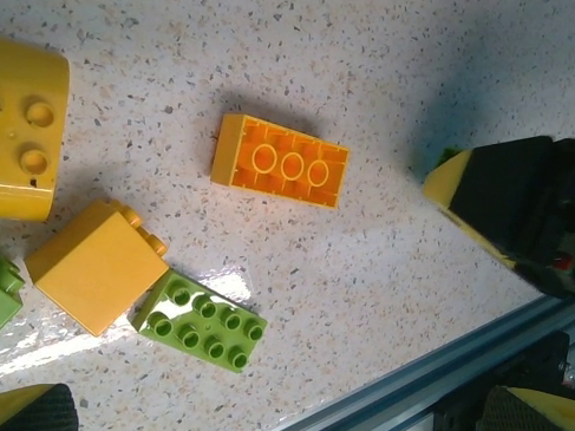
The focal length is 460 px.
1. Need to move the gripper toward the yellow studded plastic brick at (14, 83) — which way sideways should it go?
left
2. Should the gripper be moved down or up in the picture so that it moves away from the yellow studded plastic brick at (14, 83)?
down
